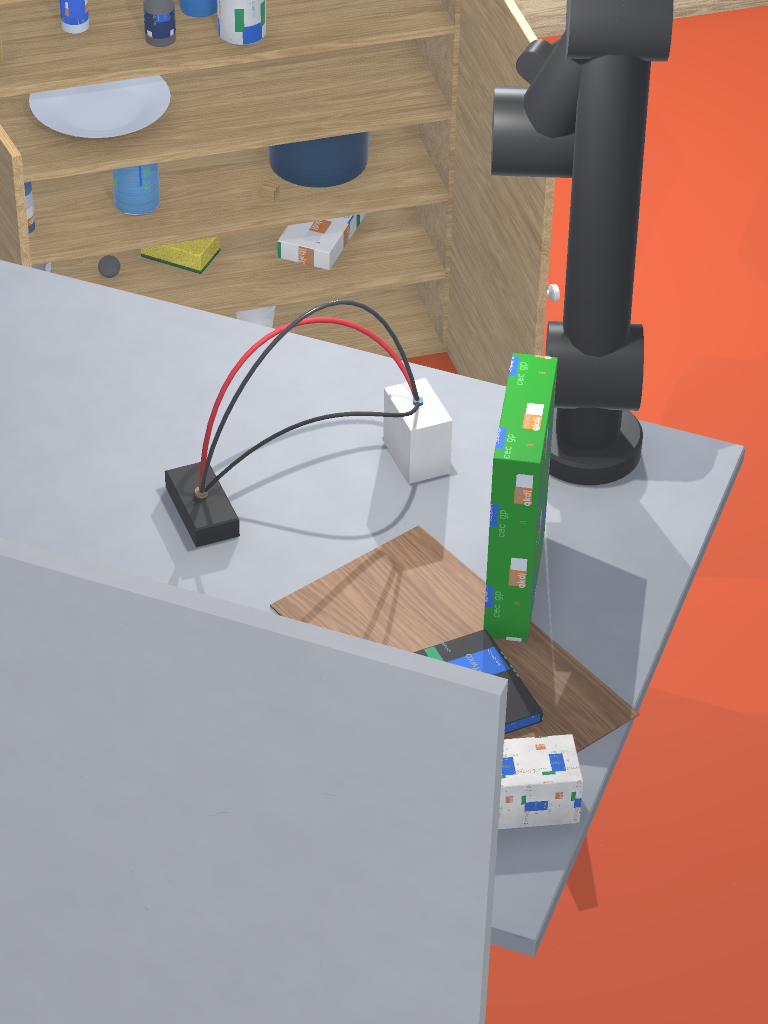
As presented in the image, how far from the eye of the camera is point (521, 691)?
3.014m

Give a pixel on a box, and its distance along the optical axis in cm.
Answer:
(519, 496), 294.3 cm

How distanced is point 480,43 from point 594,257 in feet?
3.323

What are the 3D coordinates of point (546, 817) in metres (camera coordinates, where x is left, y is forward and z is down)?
(-0.176, 2.883, 0.330)

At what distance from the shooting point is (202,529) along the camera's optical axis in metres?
3.189

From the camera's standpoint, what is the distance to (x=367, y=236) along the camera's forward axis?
4.535m

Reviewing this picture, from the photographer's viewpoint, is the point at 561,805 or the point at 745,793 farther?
the point at 745,793

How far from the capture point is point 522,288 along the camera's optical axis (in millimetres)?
4078

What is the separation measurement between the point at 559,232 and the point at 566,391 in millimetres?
1671

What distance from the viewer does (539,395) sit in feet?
9.812

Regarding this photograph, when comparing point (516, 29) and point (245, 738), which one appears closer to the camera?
point (245, 738)

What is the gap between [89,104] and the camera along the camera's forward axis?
4242mm

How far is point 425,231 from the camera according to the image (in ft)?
14.921

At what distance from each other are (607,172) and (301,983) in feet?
3.413

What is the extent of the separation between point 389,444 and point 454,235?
3.724 feet

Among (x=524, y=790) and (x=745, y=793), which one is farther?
(x=745, y=793)

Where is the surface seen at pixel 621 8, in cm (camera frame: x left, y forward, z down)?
(-26.4, 296.5, -55.9)

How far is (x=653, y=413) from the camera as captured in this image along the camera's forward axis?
447.5cm
